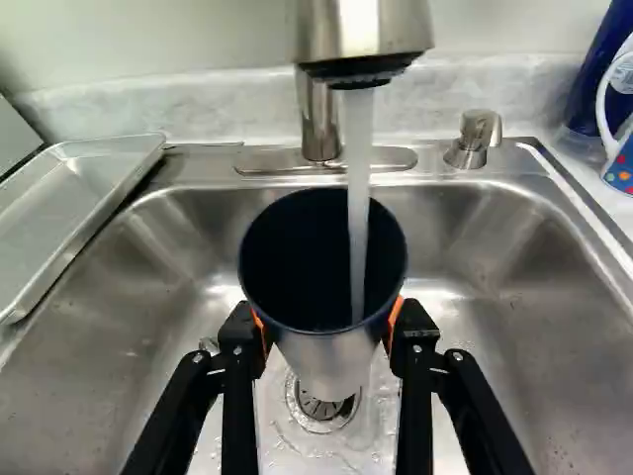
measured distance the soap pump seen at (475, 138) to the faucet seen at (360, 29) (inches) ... 11.4
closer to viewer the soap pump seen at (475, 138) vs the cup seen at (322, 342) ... cup
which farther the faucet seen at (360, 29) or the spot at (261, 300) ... spot at (261, 300)
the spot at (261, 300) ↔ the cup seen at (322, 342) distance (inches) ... 2.0
